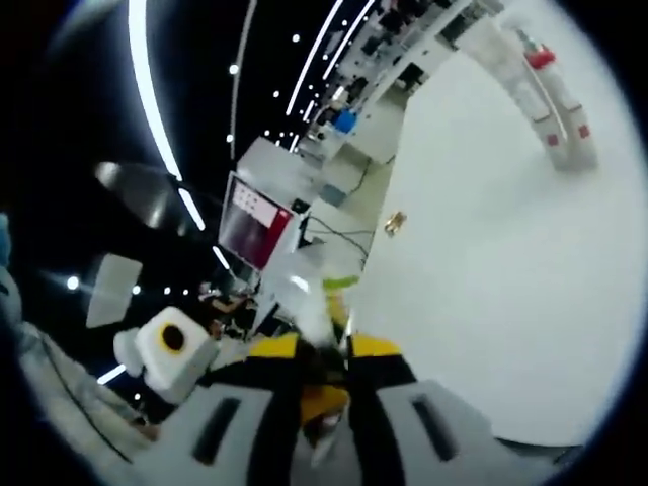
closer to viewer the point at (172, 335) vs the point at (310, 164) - the point at (172, 335)
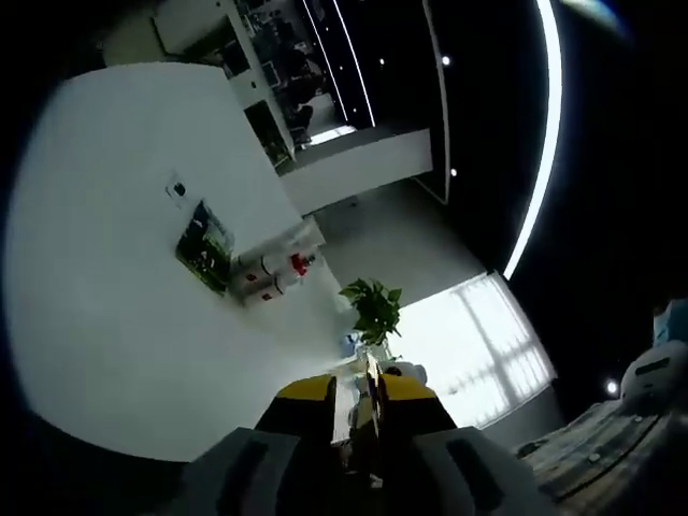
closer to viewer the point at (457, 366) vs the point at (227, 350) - the point at (227, 350)
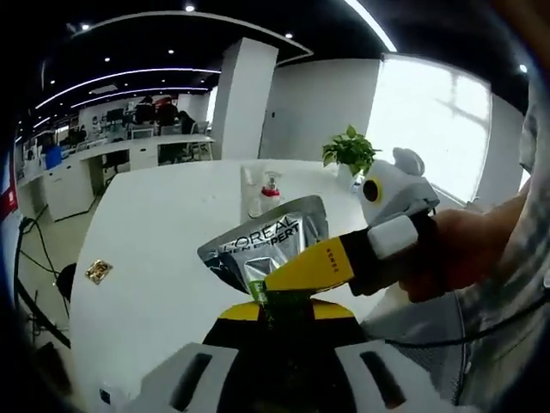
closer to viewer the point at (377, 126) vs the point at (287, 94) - the point at (377, 126)
